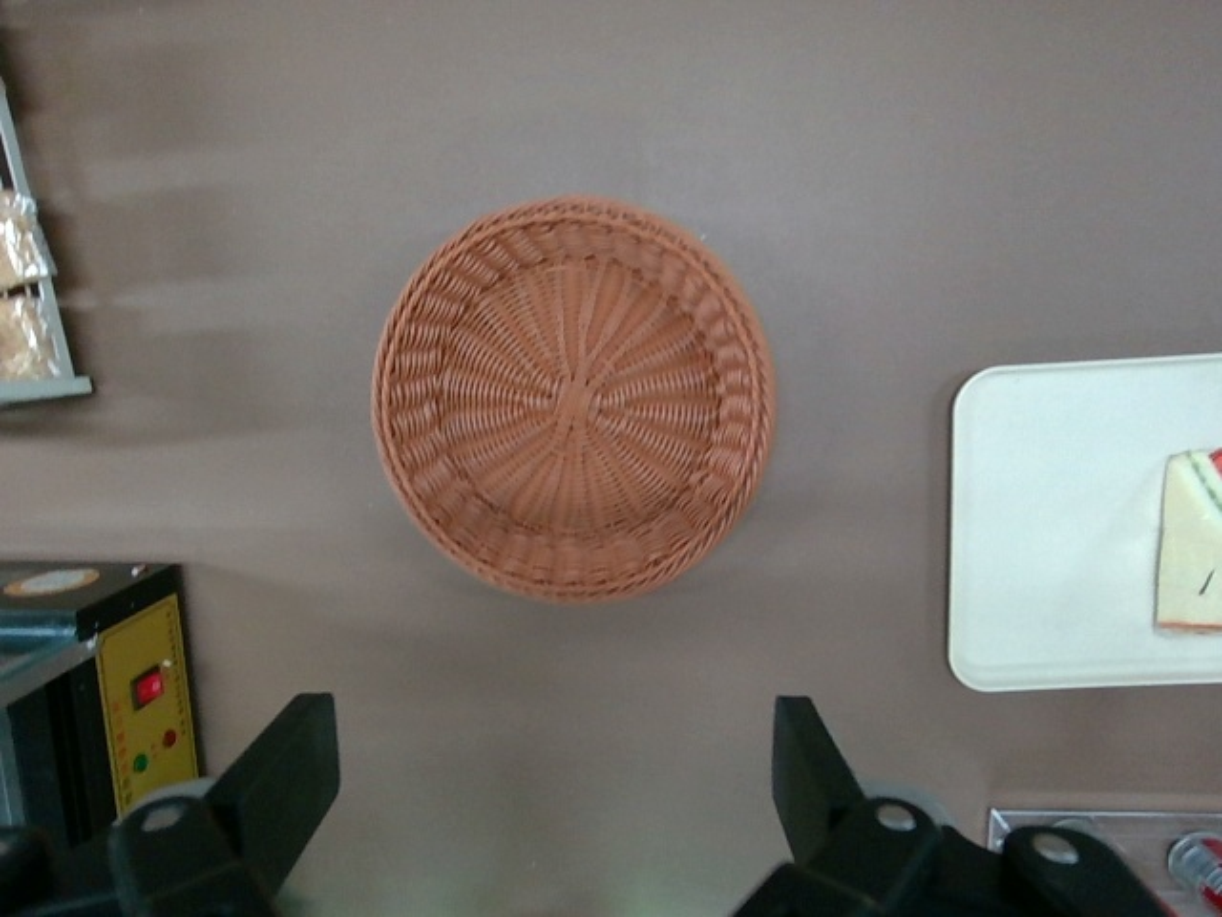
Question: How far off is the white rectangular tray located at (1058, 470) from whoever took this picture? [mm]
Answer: 579

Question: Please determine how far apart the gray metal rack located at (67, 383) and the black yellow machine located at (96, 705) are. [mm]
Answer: 252

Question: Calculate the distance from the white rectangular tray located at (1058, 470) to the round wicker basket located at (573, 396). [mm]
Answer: 385

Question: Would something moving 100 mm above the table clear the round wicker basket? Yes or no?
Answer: Yes

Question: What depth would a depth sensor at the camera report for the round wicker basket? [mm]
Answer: 578

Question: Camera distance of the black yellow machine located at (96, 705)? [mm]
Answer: 532

